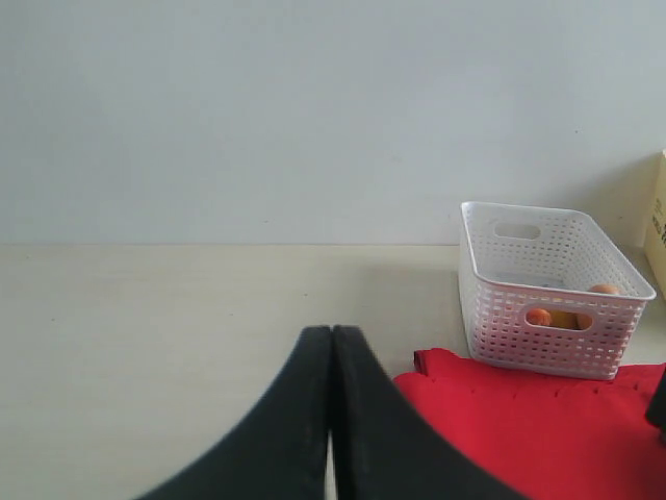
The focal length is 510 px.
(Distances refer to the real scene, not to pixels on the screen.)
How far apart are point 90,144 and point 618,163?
2.288 feet

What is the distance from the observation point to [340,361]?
3.80 inches

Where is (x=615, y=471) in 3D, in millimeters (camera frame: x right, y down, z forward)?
(203, 174, 368)

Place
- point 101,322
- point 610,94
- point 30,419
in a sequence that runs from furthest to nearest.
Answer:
point 610,94
point 101,322
point 30,419

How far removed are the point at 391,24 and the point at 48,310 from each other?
0.511 meters

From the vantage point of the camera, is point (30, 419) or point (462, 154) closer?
point (30, 419)

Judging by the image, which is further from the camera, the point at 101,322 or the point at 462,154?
the point at 462,154

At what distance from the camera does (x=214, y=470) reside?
0.063 meters

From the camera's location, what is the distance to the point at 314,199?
2.326ft

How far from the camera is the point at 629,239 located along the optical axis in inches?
29.20

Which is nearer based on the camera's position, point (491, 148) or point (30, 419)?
point (30, 419)

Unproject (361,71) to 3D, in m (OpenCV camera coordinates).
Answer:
(0.038, -0.191, 0.631)

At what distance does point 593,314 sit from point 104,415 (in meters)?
0.415

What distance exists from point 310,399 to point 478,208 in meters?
0.542

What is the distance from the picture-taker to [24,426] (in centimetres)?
42.3

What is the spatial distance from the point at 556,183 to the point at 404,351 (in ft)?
1.153

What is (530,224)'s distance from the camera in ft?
1.910

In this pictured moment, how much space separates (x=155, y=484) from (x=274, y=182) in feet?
1.346

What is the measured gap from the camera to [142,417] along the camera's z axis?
433 millimetres

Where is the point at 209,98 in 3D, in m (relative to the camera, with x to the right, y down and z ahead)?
(-0.152, -0.161, 0.645)

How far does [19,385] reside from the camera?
0.466 m

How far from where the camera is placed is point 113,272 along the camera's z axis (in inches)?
26.00

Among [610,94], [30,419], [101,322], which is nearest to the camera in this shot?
[30,419]
